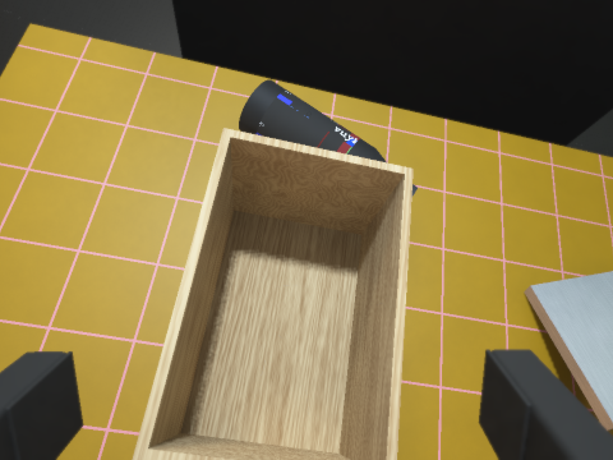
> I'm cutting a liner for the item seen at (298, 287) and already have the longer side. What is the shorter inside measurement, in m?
0.092m
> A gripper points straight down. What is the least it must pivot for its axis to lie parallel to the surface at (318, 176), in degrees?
0 deg
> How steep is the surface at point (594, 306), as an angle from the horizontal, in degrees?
16 deg
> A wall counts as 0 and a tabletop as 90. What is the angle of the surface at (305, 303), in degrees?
90 deg
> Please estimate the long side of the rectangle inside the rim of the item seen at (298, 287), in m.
0.141m
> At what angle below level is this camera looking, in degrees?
67 deg
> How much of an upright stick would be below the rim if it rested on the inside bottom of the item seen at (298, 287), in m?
0.090m
